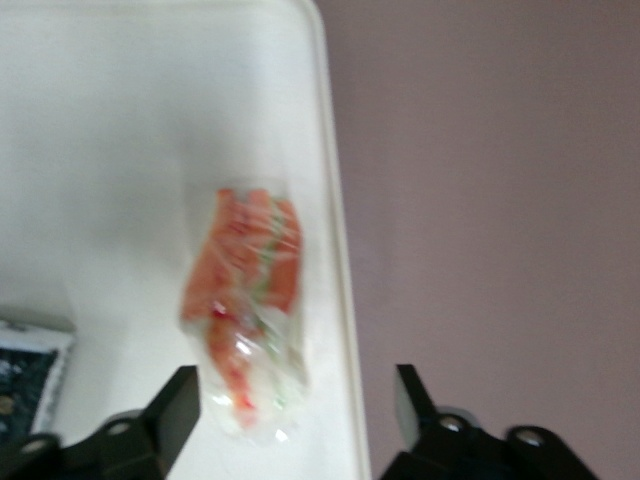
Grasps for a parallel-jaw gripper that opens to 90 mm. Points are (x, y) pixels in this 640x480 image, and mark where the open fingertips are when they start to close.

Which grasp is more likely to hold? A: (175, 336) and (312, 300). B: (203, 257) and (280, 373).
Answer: A

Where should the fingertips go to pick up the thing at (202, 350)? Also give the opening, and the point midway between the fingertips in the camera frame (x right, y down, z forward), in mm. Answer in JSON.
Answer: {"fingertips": [[165, 318], [315, 309]], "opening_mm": 90, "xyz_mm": [-50, 45, 235]}

